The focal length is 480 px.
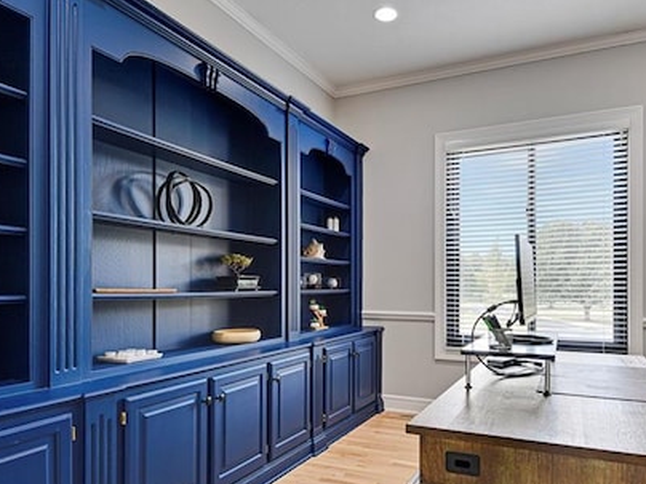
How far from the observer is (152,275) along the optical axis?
2.79 meters

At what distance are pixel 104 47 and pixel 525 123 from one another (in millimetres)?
3091

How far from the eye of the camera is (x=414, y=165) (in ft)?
14.4

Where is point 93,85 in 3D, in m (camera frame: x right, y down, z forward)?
(-1.14, -0.78, 2.56)

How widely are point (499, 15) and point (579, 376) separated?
8.40 ft

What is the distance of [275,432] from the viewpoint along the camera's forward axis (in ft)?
9.61

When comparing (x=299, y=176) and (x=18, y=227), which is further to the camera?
(x=299, y=176)

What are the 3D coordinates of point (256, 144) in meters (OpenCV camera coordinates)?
(-0.46, -0.68, 3.51)

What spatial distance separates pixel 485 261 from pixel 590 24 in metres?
1.92

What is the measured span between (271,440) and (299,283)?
1161 mm

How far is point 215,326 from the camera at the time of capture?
3229mm

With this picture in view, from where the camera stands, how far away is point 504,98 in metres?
4.02

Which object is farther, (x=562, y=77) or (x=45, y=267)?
(x=562, y=77)

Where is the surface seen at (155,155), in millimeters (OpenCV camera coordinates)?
(-945, -485, 2863)

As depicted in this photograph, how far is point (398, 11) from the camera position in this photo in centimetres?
340

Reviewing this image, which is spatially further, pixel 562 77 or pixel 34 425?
pixel 562 77

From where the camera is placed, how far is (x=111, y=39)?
227cm

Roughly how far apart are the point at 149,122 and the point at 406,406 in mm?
3129

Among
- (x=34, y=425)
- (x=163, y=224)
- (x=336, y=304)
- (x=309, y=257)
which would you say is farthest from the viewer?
(x=336, y=304)

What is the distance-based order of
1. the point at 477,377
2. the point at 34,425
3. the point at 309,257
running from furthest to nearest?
the point at 309,257 → the point at 477,377 → the point at 34,425

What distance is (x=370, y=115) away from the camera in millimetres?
4635

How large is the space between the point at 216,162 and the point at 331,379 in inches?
70.4

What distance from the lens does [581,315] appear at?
142 inches
